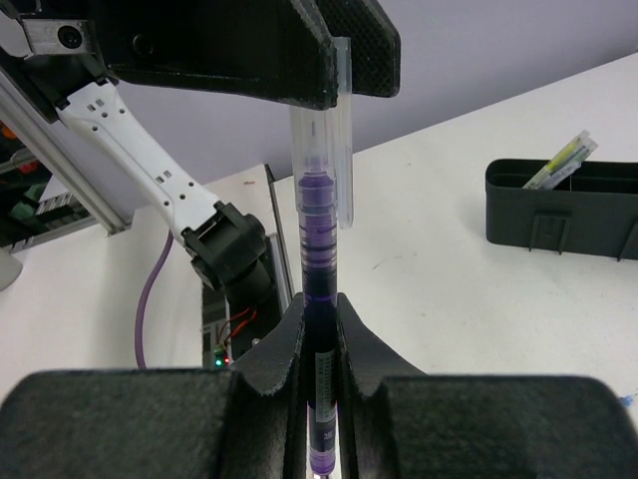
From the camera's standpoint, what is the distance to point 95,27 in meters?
0.105

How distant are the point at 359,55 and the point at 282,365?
6.6cm

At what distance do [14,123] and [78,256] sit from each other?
25.0 cm

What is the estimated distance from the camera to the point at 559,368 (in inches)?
15.25

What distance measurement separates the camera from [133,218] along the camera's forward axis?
0.747 m

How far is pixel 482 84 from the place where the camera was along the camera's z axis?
721mm

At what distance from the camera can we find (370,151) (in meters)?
0.701

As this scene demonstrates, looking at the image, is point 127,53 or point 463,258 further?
point 463,258

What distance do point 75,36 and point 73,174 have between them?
63.3cm

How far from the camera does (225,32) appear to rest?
8.6cm

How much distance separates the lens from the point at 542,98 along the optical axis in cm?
67.3

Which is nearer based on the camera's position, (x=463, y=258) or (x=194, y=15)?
(x=194, y=15)

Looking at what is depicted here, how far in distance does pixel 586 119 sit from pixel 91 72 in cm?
68.7

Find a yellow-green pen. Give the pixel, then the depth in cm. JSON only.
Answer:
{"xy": [563, 160], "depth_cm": 42.0}

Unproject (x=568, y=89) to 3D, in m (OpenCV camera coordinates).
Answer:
(0.419, -0.270, 0.671)

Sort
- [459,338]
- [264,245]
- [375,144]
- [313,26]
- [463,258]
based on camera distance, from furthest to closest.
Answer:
[375,144]
[463,258]
[264,245]
[459,338]
[313,26]

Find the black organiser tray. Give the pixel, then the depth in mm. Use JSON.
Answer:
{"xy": [563, 205], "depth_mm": 417}

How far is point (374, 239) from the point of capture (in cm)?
56.4

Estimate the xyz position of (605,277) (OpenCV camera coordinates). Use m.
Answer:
(0.314, 0.036, 0.436)

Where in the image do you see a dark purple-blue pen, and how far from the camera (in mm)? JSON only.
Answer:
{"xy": [321, 249], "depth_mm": 101}
